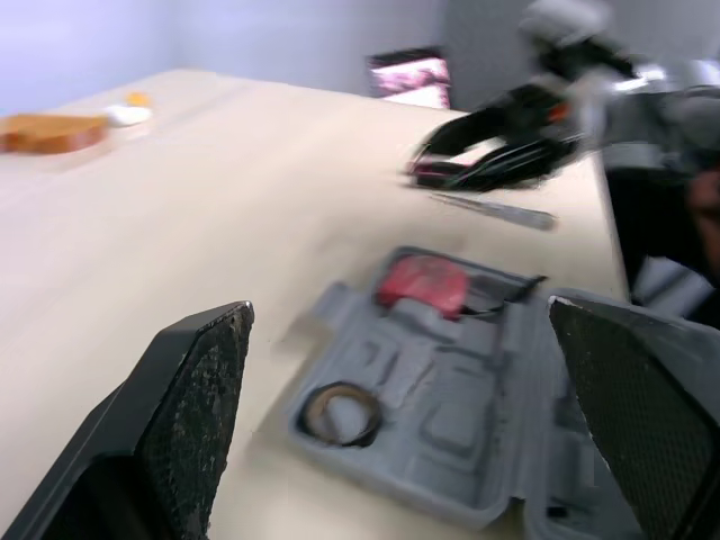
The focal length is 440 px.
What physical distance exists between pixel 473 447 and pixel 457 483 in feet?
0.076

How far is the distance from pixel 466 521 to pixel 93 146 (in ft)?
1.942

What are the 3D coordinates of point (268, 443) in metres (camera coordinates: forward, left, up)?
(0.224, 0.050, -0.088)

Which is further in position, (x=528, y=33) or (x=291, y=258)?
(x=291, y=258)

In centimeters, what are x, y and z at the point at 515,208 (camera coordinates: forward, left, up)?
(45.5, -15.6, 6.7)

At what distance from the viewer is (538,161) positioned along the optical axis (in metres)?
0.299

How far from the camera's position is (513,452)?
213 millimetres

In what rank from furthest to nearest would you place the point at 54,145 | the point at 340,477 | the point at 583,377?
the point at 54,145, the point at 340,477, the point at 583,377

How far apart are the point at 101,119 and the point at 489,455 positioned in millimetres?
611

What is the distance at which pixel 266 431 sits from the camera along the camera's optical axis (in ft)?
0.755

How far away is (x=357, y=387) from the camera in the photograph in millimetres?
247

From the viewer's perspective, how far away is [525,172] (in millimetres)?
305

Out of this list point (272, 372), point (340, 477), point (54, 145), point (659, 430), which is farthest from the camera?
point (54, 145)

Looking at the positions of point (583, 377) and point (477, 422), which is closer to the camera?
point (583, 377)

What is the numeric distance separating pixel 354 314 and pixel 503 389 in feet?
0.345

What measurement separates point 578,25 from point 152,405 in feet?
1.053

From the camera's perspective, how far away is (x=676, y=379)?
0.203 feet

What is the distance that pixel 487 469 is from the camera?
212 millimetres

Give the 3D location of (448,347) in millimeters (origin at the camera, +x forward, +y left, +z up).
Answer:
(281, -53, -47)

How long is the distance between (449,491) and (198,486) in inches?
6.45

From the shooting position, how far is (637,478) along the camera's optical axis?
0.235 feet

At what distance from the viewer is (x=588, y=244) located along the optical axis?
40.8cm

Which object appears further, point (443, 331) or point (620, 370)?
point (443, 331)
